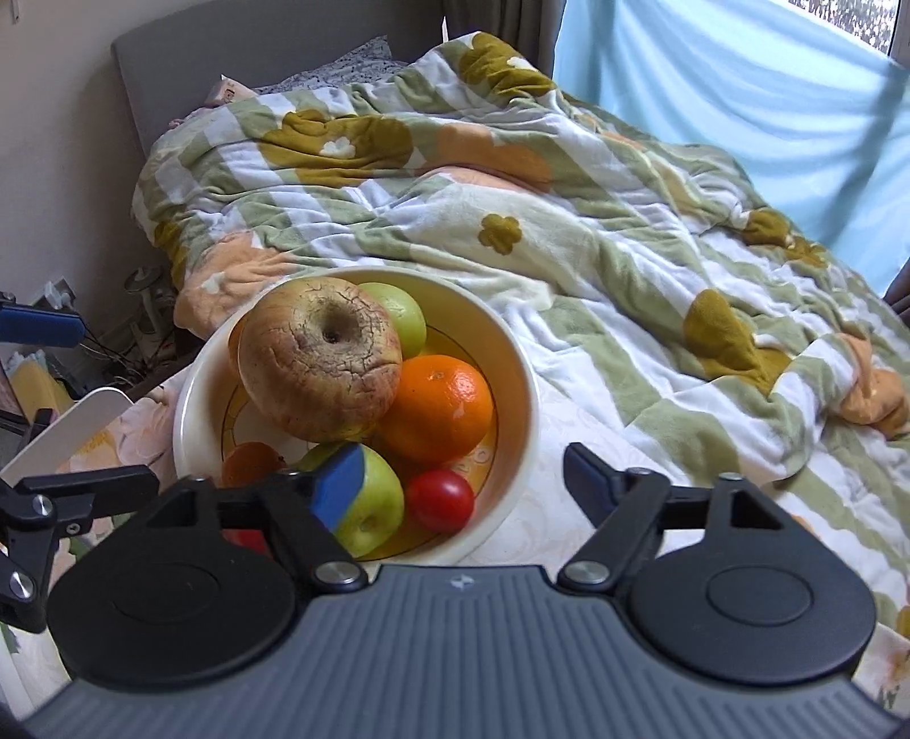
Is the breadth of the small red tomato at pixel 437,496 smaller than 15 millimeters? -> No.
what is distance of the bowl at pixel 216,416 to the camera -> About 211 millimeters.
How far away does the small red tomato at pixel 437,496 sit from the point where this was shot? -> About 174 millimeters.
